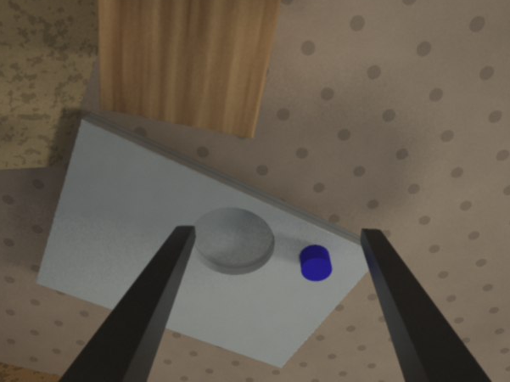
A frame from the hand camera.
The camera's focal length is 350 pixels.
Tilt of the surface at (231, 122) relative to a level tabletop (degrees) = 0
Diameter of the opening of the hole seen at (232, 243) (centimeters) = 3.8
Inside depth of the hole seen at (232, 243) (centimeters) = 0.8
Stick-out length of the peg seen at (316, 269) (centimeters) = 0.9
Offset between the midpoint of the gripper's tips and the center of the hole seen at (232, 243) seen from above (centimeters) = 3.7
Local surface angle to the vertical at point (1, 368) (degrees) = 0
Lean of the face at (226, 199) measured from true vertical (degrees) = 90
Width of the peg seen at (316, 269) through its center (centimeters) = 1.4
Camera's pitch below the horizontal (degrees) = 59
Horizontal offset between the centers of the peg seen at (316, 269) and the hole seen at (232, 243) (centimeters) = 3.8
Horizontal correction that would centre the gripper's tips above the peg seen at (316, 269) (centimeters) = 4.2
